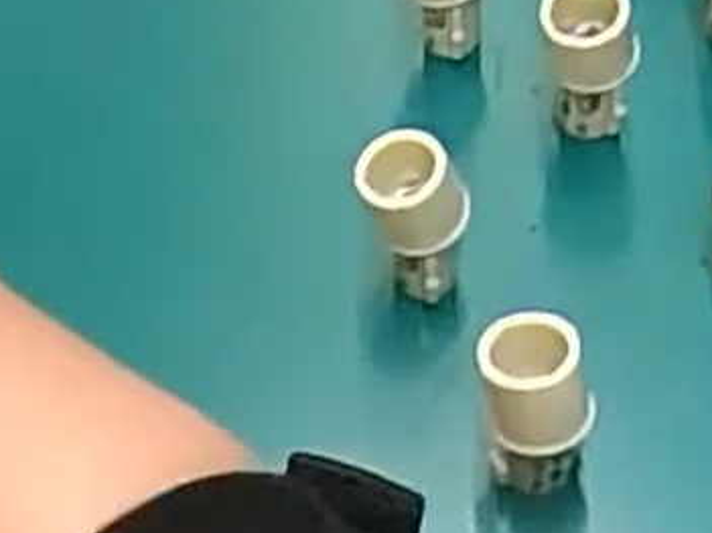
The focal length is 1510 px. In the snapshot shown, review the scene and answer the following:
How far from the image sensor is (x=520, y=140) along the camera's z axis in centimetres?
37.3

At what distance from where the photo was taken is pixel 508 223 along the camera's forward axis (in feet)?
1.23

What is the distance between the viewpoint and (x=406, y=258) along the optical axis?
12.91 inches

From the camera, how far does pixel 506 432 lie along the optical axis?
0.946 ft

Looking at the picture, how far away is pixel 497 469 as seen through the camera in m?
0.30

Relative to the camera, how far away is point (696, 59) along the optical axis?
0.37 meters

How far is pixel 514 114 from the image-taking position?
0.37 m

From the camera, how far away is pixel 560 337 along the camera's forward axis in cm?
28.7
